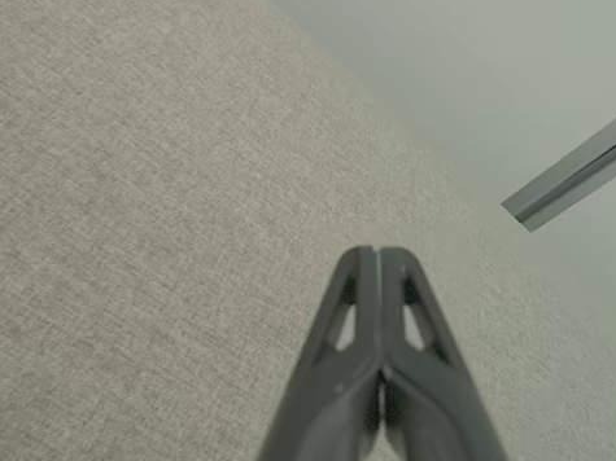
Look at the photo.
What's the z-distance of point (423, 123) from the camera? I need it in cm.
I'd say 75.1 cm.
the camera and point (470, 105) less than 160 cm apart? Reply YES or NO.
YES.
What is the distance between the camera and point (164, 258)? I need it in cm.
Looks like 21.8 cm.
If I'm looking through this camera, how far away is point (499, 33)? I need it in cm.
The camera is 67.2 cm from point (499, 33).
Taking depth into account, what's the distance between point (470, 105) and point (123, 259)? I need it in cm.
Roughly 59.7 cm in a straight line.
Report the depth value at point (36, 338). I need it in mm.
Around 178 mm.
